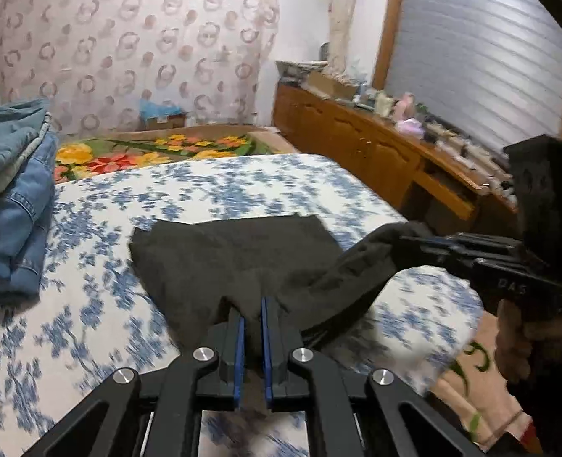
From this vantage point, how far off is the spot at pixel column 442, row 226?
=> 1.50 meters
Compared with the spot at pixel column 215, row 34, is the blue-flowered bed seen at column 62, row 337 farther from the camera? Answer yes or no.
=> no
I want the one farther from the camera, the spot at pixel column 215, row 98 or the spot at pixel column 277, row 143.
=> the spot at pixel column 215, row 98
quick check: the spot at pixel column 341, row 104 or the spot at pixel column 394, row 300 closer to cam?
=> the spot at pixel column 394, row 300
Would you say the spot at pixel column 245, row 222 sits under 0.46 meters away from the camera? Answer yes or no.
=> yes
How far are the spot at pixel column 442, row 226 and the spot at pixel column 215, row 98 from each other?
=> 1.96 meters
